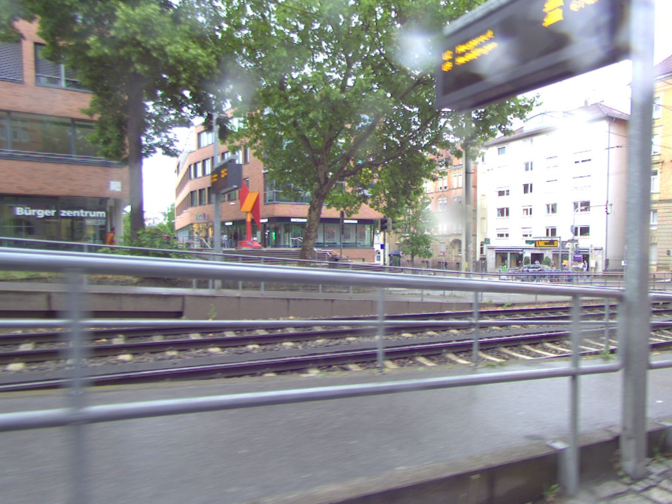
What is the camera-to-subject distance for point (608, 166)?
5146 centimetres

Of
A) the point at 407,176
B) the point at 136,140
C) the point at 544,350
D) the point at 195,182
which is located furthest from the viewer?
the point at 195,182

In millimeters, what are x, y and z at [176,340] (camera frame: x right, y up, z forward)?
(-2543, -1372, 7641)

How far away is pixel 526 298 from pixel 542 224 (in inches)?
1853

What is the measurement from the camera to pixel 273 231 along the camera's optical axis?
45.7 meters

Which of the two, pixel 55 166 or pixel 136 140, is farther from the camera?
pixel 55 166

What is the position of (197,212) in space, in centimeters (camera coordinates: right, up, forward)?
(-1585, 431, 5516)

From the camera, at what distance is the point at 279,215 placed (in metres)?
45.3

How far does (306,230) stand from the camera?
19.8 meters

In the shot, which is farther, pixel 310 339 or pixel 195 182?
pixel 195 182

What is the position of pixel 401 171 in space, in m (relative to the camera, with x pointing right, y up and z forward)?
(3.55, 4.15, 24.84)

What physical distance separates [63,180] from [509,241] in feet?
175

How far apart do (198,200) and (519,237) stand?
136 feet

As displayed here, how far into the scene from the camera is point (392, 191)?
25508 mm

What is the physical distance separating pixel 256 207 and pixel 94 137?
2058cm

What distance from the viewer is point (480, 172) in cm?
6970

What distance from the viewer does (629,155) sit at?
2693 mm

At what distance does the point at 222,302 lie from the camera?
10.6 meters

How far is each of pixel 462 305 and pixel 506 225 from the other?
53.0 meters

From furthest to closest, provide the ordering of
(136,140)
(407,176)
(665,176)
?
(665,176) > (407,176) > (136,140)

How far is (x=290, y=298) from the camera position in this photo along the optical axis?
37.3 feet

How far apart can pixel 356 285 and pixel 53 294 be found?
1162 cm

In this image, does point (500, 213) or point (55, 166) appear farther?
point (500, 213)
